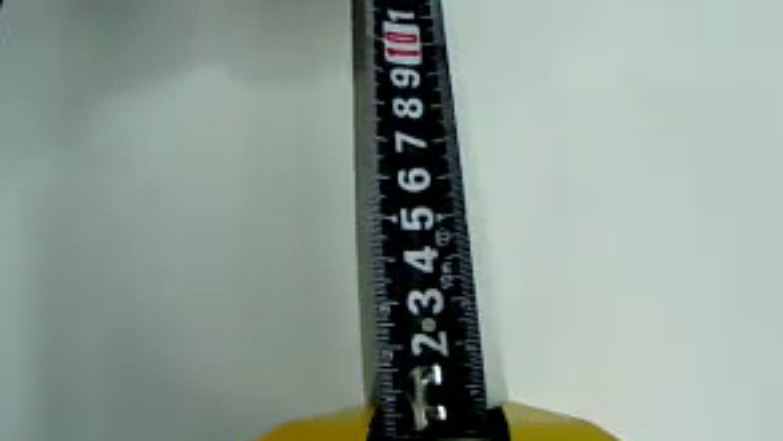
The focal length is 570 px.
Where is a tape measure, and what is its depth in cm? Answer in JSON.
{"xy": [426, 330], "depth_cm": 12.1}
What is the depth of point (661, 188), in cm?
14.8
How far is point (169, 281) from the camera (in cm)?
13.9
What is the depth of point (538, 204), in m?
0.147
